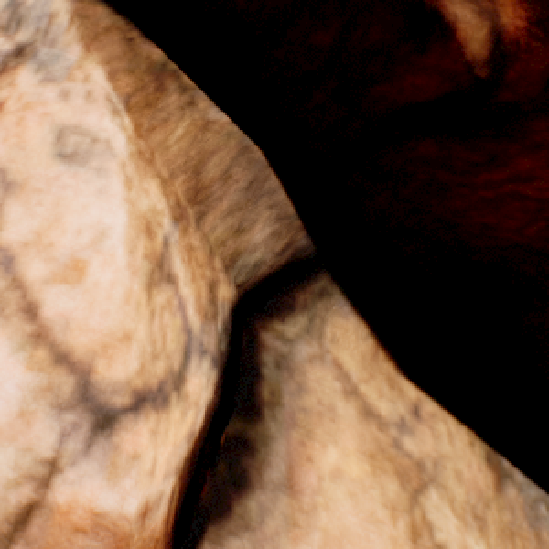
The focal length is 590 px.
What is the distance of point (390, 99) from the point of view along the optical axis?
152 inches

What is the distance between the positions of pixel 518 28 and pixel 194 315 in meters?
2.49

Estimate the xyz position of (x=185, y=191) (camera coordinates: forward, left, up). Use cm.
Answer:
(412, 65, 61)

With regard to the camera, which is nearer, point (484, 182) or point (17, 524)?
point (17, 524)

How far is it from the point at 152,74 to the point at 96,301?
1.71 m

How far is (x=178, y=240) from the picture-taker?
3876 mm

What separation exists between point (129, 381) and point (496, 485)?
329cm

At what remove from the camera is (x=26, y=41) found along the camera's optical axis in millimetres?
3636

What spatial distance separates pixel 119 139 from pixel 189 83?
0.81 meters

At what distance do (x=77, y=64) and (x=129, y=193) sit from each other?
981 mm

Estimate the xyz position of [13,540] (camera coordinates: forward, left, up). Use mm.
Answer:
(2908, 1238, -1209)

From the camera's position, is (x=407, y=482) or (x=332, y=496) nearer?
(x=332, y=496)

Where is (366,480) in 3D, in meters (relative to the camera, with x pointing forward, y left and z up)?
(4.44, -0.58, -1.32)

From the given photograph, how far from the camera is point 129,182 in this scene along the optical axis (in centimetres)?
351

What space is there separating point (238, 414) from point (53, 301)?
167 cm

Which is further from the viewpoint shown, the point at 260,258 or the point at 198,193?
the point at 260,258

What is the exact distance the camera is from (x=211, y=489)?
386 centimetres

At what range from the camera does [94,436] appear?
2884 millimetres

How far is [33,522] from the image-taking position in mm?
2890

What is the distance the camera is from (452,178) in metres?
4.27

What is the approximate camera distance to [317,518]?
4.16m

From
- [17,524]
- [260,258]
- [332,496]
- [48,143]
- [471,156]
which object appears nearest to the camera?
[17,524]

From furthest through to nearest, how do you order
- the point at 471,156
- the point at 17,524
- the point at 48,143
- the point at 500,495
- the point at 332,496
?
the point at 500,495
the point at 332,496
the point at 471,156
the point at 48,143
the point at 17,524
